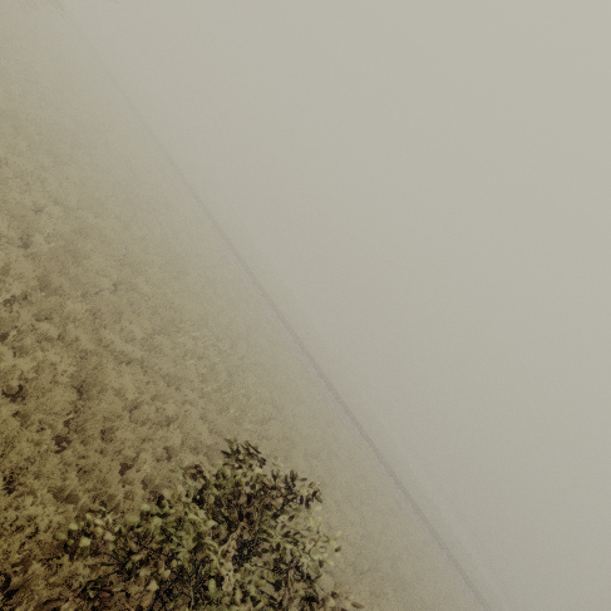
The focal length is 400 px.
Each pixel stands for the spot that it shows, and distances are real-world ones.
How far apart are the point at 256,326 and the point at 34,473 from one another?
57.7 ft

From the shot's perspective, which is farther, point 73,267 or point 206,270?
point 206,270

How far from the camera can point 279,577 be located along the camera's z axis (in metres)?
5.22

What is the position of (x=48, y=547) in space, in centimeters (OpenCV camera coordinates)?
(-325, 308, 511)

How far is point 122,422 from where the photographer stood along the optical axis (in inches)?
306

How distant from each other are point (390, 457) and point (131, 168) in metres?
31.8

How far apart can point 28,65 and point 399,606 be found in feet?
85.3

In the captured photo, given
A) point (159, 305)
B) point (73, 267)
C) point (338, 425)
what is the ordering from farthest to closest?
point (338, 425)
point (159, 305)
point (73, 267)

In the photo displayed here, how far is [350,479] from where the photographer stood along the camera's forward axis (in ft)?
65.1

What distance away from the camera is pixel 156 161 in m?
30.5

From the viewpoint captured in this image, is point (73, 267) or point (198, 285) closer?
point (73, 267)

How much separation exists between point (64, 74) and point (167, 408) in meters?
22.1

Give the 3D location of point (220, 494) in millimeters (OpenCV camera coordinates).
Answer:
(-1098, 2460, 5137)

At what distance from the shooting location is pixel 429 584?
19.0 meters

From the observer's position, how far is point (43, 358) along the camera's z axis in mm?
7420

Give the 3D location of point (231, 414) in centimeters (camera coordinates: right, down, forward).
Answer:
(-224, 335, 1219)

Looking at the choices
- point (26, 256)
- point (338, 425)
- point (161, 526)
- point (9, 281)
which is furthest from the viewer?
point (338, 425)

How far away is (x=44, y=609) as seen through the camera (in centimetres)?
463

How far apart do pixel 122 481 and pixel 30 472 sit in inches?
77.8

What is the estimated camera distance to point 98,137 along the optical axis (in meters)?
18.8

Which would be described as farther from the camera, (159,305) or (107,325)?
(159,305)

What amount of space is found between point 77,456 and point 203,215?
27.0m
